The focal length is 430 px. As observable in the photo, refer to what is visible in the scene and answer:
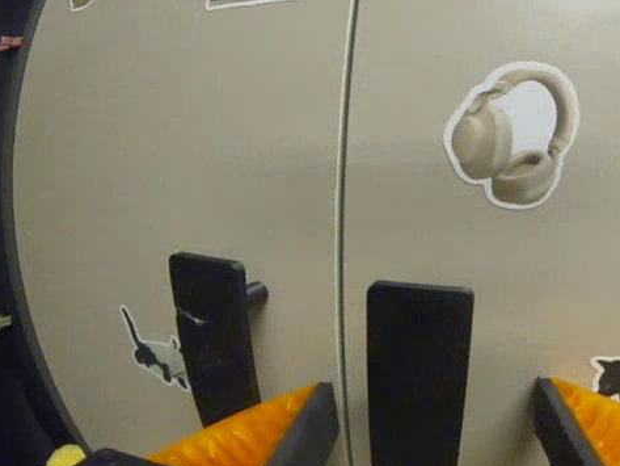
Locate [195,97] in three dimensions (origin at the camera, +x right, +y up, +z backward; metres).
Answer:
(-0.050, 0.060, -0.160)

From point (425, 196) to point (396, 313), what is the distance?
0.045 metres

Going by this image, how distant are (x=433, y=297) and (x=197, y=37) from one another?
14.8 centimetres

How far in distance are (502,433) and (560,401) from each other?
4.0cm

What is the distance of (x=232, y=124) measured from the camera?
0.155 metres

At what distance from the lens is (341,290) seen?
5.85 inches

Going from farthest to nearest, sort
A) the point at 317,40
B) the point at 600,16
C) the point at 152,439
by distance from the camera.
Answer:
the point at 152,439 → the point at 317,40 → the point at 600,16

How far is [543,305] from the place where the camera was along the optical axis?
11.9 cm

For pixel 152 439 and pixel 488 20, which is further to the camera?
pixel 152 439

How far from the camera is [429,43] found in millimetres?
120

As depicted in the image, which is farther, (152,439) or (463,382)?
(152,439)

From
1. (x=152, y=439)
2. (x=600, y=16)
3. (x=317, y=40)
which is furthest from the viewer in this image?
(x=152, y=439)

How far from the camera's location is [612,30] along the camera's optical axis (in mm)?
93

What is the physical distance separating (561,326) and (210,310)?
11.5 centimetres

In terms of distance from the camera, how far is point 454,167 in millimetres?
124

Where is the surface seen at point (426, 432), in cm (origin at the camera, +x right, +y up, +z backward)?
(3.2, -7.2, -11.5)

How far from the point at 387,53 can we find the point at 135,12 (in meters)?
0.138

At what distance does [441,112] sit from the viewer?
0.123 metres

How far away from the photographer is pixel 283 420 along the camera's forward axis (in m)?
0.124

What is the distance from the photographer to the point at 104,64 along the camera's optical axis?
183 millimetres

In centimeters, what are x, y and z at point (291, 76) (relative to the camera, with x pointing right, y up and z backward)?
(-0.9, 6.2, -14.2)

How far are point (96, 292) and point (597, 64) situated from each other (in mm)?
254

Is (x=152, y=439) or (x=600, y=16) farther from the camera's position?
(x=152, y=439)
